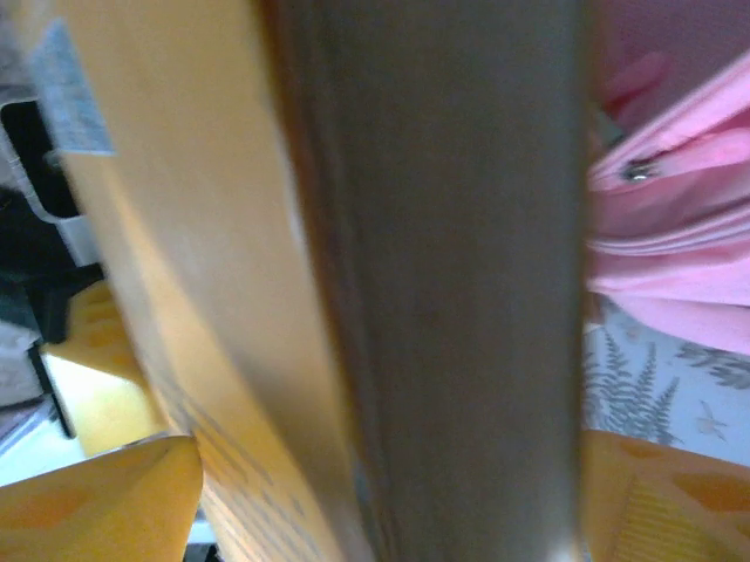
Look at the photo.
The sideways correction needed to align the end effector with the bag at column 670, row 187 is 0.114 meters to the right.
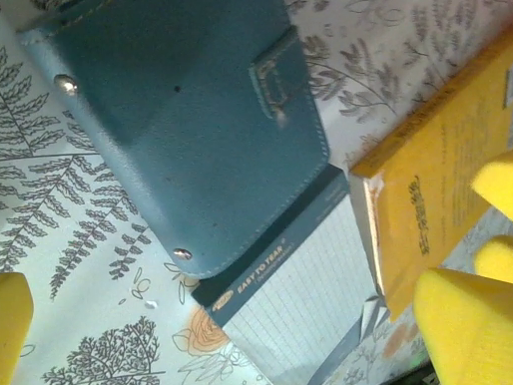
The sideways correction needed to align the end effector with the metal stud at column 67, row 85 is 0.039 meters to the left.
